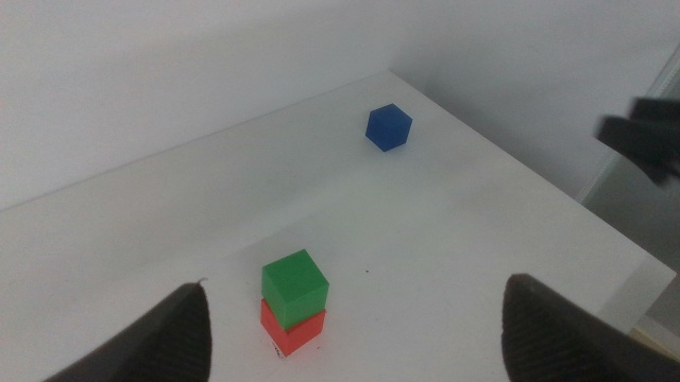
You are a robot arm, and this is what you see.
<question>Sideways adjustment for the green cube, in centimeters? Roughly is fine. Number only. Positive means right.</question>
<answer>-5</answer>
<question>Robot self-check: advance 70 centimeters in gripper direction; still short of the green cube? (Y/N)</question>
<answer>N</answer>
